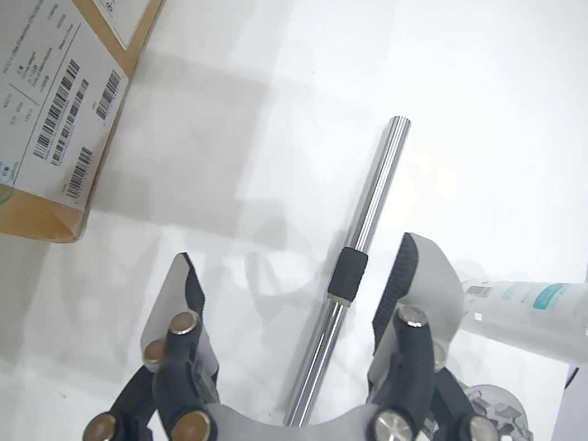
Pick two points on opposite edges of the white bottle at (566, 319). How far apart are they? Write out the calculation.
Actual size ~ 3.6 cm
Edges: (564, 360), (569, 284)
Size in the image = sqrt((569 - 564)**2 + (360 - 284)**2) = 76 px
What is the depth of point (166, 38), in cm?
20.4
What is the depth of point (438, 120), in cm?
21.5
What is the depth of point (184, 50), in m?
0.20
